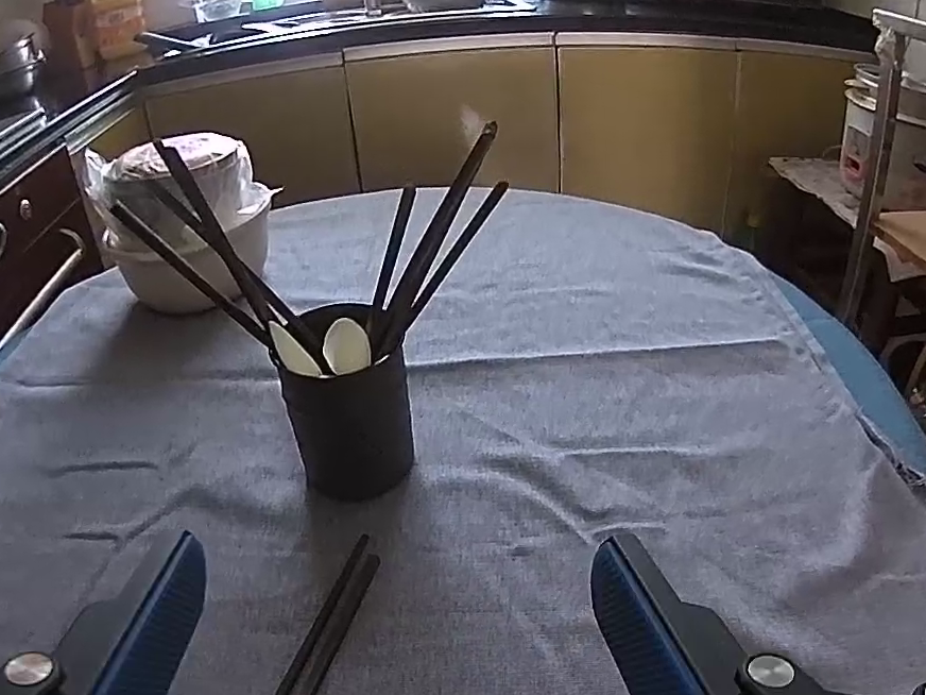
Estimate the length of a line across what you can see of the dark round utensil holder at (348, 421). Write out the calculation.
Real span ≈ 7.2 cm
Edge pixels: (295, 439), (410, 416)
Span in the image = √((410 - 295)² + (439 - 416)²) = 117 px
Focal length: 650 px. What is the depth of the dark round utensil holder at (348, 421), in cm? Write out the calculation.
Depth = focal length × real span / span in the image = 650 × 7.2 / 117 = 40.0 cm
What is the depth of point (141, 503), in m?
0.430
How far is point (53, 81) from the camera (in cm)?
143.9
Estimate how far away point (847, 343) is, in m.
0.481
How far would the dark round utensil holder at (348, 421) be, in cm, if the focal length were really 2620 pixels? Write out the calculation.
Depth = focal length × real span / span in the image = 2620 × 7.2 / 117 = 161.2 cm
